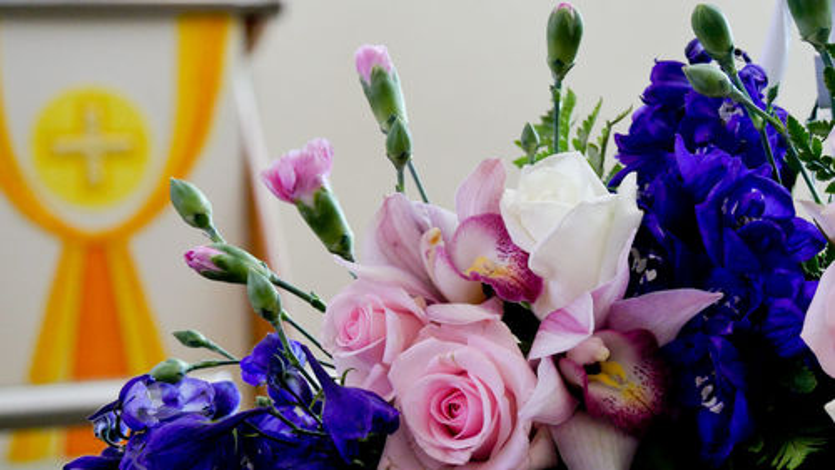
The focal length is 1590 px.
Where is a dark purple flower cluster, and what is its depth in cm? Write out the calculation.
Position in the image: (718, 243)
Edges: (692, 42), (745, 437)
Size in the image = √((745 − 692)² + (437 − 42)²) = 399 px
Physical size ≈ 14.3 cm
Depth = focal length × physical size / size in the image = 1590 × 14.3 / 399 = 57.0 cm
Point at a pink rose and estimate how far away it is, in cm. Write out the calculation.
Position in the image: (466, 400)
Edges: (401, 410), (563, 390)
Size in the image = √((563 − 401)² + (410 − 390)²) = 163 px
Physical size ≈ 6.0 cm
Depth = focal length × physical size / size in the image = 1590 × 6.0 / 163 = 58.5 cm
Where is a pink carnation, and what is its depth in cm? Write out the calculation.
Position in the image: (301, 173)
Edges: (273, 193), (333, 148)
Size in the image = √((333 − 273)² + (193 − 148)²) = 75 px
Physical size ≈ 3.1 cm
Depth = focal length × physical size / size in the image = 1590 × 3.1 / 75 = 65.7 cm
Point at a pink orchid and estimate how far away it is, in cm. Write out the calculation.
Position in the image: (450, 245)
Edges: (368, 243), (526, 253)
Size in the image = √((526 − 368)² + (253 − 243)²) = 158 px
Physical size ≈ 6.0 cm
Depth = focal length × physical size / size in the image = 1590 × 6.0 / 158 = 60.4 cm
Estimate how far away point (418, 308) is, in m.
0.60
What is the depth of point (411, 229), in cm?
61.4
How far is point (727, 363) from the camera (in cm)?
55.4
